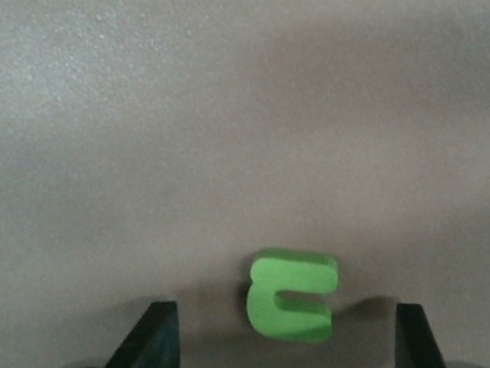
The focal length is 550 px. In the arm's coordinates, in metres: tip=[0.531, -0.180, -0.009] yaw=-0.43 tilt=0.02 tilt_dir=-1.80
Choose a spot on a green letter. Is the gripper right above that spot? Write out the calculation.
Green letter: at (266, 296)
Where the gripper would land: (285, 347)
Offset right in the picture ~ -0.004 m
Offset up in the picture ~ 0.020 m
Picture right, in the arm's axes = (cos(yaw), sin(yaw)) = (cos(-0.43), sin(-0.43)) = (0.909, -0.417)
Picture up, in the arm's axes = (-sin(yaw), cos(yaw)) = (0.417, 0.909)
Move = offset right * picture right + offset up * picture up = -0.004 * (0.909, -0.417) + 0.020 * (0.417, 0.909) = (0.005, 0.020) m
Target = tip + move = (0.531, -0.180) + (0.005, 0.020) = (0.536, -0.160) m
Length of the move = sqrt(0.005**2 + 0.020**2) = 0.021 m
Lined up (within 0.02 m)? 0.021 >= 0.02, so no
